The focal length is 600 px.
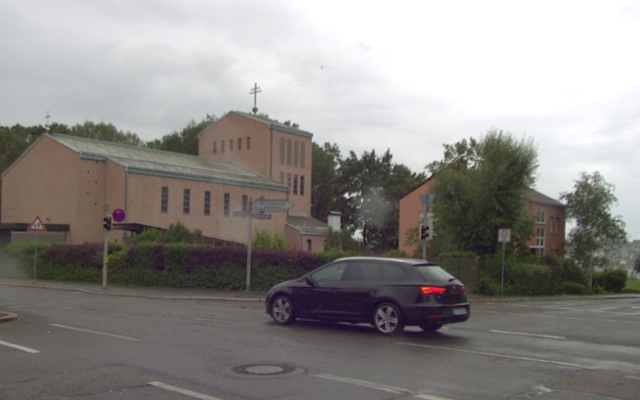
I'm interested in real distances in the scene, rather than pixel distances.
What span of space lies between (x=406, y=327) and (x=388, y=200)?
61784 mm

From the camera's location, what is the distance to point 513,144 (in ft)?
113

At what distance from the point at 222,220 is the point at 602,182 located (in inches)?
1337

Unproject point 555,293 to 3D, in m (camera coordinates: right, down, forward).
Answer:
(14.62, 5.66, 37.78)

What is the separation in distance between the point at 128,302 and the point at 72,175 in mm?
33247

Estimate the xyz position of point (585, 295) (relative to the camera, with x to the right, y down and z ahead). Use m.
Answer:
(18.86, 6.59, 43.25)

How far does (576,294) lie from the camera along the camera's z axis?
1685 inches

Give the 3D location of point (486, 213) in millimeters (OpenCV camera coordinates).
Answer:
(8715, 736, 31933)

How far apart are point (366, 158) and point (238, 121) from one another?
17.0 m

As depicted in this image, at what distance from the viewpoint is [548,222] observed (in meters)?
52.3

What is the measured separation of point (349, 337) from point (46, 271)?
24.6m

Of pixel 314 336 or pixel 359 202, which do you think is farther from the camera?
pixel 359 202

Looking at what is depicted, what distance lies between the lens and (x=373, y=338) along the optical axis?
11142mm

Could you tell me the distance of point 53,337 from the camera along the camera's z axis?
9.94 m

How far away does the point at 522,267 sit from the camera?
34.8m

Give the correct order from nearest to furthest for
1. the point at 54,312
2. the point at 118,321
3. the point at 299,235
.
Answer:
the point at 118,321 < the point at 54,312 < the point at 299,235

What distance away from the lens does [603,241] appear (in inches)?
1999

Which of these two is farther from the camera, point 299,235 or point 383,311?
point 299,235

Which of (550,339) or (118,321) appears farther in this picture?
(118,321)

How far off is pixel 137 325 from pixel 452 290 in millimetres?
6667

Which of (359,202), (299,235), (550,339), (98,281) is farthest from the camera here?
(359,202)

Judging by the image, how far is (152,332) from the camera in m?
11.2

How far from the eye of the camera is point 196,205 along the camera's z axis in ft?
183
